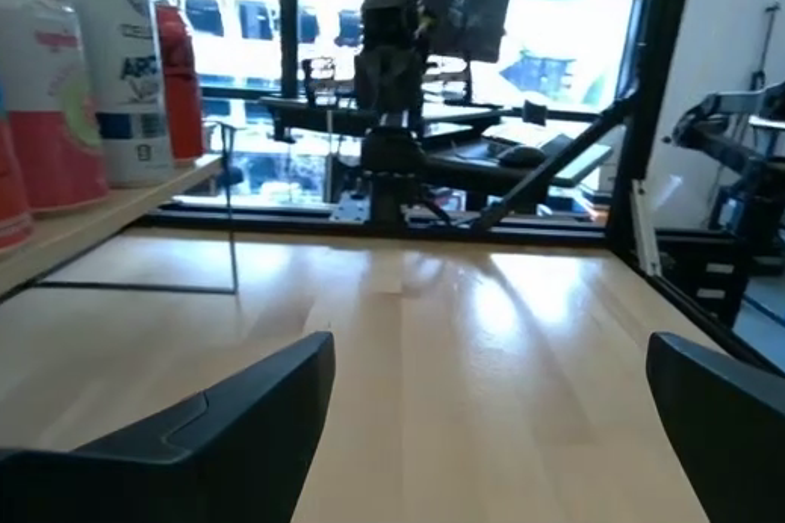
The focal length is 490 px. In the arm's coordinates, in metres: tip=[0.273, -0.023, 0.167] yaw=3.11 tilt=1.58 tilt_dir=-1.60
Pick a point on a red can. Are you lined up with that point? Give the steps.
Red can: at (185, 109)
Going straight down, the gripper lands: below the picture
Gap right in the picture: about -0.228 m
Gap up in the picture: about 0.323 m
Picture right, in the arm's axes = (cos(yaw), sin(yaw)) = (cos(3.11), sin(3.11)) = (-1.000, 0.032)
Picture up, in the arm's axes = (-sin(yaw), cos(yaw)) = (-0.032, -1.000)
Move = gap right * picture right + gap up * picture up = -0.228 * (-1.000, 0.032) + 0.323 * (-0.032, -1.000) = (0.218, -0.330) m
Target = tip + move = (0.273, -0.023) + (0.218, -0.330) = (0.491, -0.353) m
Distance to move = sqrt(0.218^2 + (-0.330)^2) = 0.396 m
Lined up (within 0.02 m)? 0.396 >= 0.02, so no
